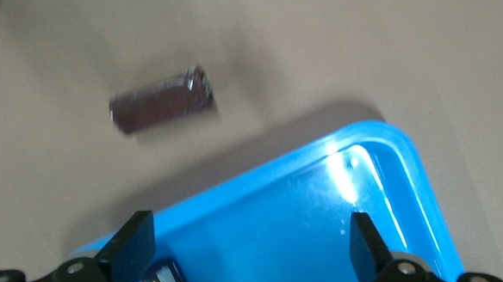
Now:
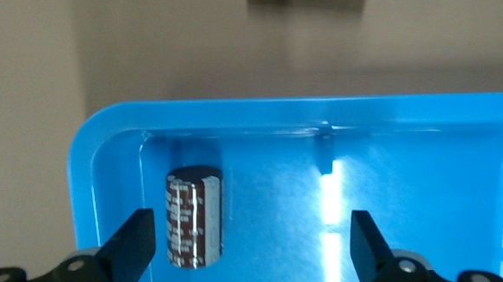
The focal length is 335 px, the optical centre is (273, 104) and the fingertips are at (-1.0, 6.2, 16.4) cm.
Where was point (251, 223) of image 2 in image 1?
[217, 281]
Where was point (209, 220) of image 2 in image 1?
out of view
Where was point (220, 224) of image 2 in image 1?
out of view
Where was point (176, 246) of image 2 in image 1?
out of view
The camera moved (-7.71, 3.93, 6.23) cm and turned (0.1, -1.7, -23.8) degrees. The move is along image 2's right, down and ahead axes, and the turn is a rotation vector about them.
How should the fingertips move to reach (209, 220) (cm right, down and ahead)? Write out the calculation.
Match in image 1: out of view, so can't triangulate
Depth ~ 16.8 cm
Right of the camera = (x - centre x) * depth / focal length = (209 - 273) * 16.8 / 335 = -3.2 cm
Down from the camera = (y - centre y) * depth / focal length = (220 - 104) * 16.8 / 335 = 5.8 cm
From the fingertips = (right, down, depth) - fingertips = (-3.2, 5.8, 16.8) - (-1.0, 6.2, 16.4) = (-2.2, -0.4, 0.4) cm
Between the fingers? maybe
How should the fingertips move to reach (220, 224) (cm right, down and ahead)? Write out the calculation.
Match in image 1: out of view, so can't triangulate
Depth ~ 17.6 cm
Right of the camera = (x - centre x) * depth / focal length = (220 - 273) * 17.6 / 335 = -2.8 cm
Down from the camera = (y - centre y) * depth / focal length = (224 - 104) * 17.6 / 335 = 6.3 cm
From the fingertips = (right, down, depth) - fingertips = (-2.8, 6.3, 17.6) - (-1.0, 6.2, 16.4) = (-1.8, 0.1, 1.2) cm
Between the fingers? maybe
